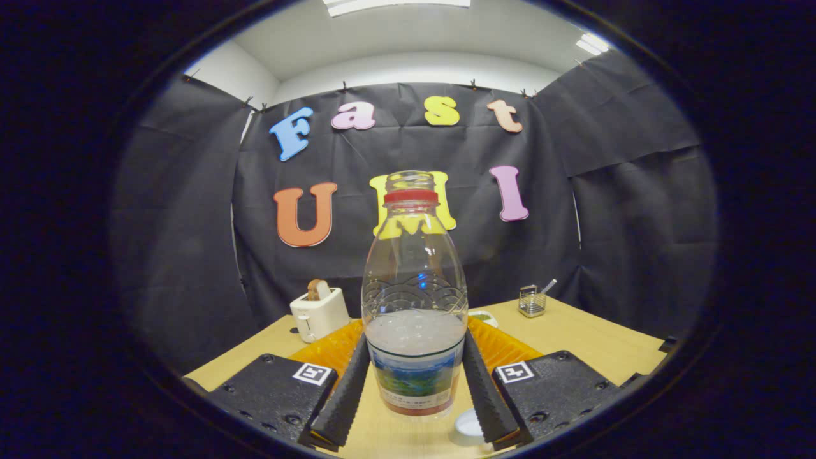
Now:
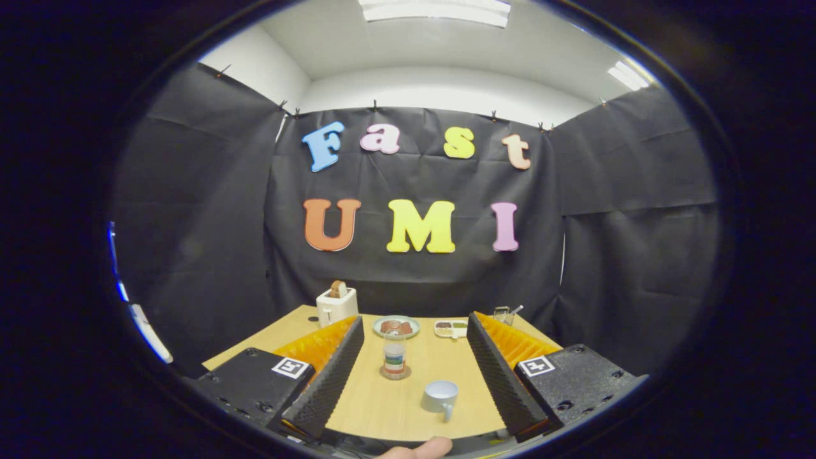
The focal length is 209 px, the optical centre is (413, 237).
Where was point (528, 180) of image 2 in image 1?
[523, 144]
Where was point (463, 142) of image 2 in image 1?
[446, 109]
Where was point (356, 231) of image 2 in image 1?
[334, 218]
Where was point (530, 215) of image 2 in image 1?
[533, 180]
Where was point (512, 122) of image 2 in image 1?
[494, 90]
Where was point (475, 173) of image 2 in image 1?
[464, 139]
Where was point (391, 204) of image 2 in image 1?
[373, 182]
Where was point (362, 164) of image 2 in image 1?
[335, 145]
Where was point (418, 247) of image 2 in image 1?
[411, 228]
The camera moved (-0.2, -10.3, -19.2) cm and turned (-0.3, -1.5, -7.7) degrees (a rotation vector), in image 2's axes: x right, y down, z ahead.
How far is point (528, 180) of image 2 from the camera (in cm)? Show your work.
Same point in image 1: (523, 144)
Lens distortion: too large to triangulate
Estimated depth ≈ 106.7 cm
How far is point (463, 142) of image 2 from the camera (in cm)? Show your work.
Same point in image 1: (446, 109)
Lens distortion: too large to triangulate
Estimated depth ≈ 108.1 cm
